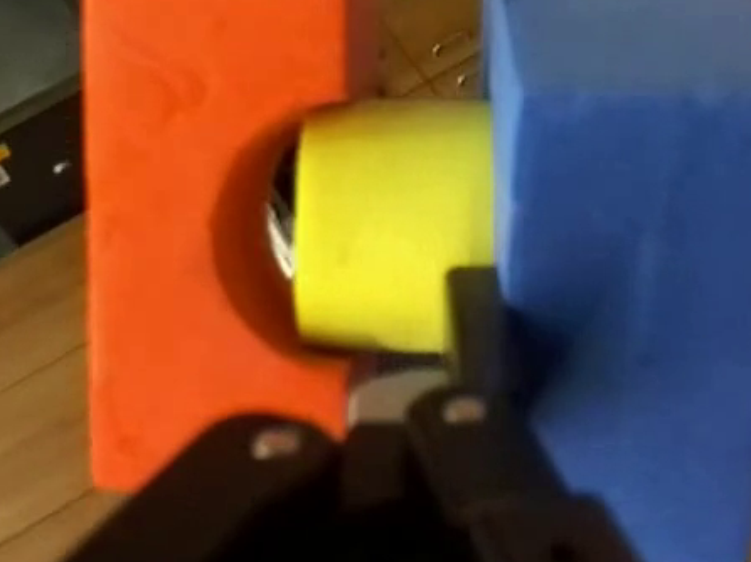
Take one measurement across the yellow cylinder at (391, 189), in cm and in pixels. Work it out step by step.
True span ≈ 3.5 cm
Endpoints: (391, 100), (391, 350)
Span in pixels = 350 - 100 = 250 px
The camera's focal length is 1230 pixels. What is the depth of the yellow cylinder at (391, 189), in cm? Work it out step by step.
Depth = focal length · true span / span in pixels = 1230 · 3.5 / 250 = 17.2 cm
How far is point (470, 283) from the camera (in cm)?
15.8
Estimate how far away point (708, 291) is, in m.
0.15
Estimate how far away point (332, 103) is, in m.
0.17
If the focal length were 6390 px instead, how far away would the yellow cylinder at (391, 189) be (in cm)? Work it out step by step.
Depth = focal length · true span / span in pixels = 6390 · 3.5 / 250 = 89.5 cm
